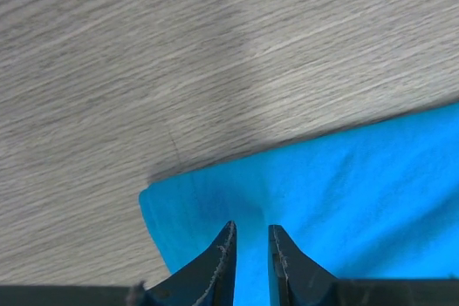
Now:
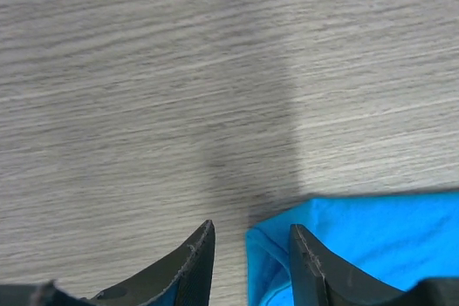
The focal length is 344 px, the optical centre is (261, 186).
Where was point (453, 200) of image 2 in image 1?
[358, 131]
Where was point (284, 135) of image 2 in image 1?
[167, 96]
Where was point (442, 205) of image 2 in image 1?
[348, 138]
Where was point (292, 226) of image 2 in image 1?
on the gripper
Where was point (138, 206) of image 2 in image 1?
[44, 195]
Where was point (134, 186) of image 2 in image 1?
[34, 176]
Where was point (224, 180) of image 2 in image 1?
[120, 153]
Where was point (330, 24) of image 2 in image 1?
out of view
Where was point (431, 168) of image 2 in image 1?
[329, 102]
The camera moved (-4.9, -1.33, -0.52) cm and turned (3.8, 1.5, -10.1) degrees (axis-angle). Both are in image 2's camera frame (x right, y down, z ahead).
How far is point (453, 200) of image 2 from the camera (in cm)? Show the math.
Same point in image 1: (358, 131)
Lens distortion: small
Without the rotation = (358, 131) rotated by (-3.8, -1.5, 10.1) degrees = (354, 171)
Shift in x = 354 - 453 = -99 px
Pixels from centre = 354 - 261 = 93 px
Depth = (focal length * move right - pixels from centre * move ahead) / shift = (344 * (-4.9) - 93 * (-0.52)) / (-99) = (-1685.6 - (-48.36)) / (-99) = -1637.24 / (-99) = 16.5 cm
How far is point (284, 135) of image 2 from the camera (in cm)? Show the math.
Same point in image 1: (167, 96)
Lens distortion: small
Without the rotation = (167, 96) rotated by (-3.8, -1.5, 10.1) degrees = (174, 104)
Shift in x = 174 - 284 = -110 px
Pixels from centre = 174 - 261 = -87 px
Depth = (focal length * move right - pixels from centre * move ahead) / shift = (344 * (-4.9) - (-87) * (-0.52)) / (-110) = (-1685.6 - 45.24) / (-110) = -1730.84 / (-110) = 15.7 cm
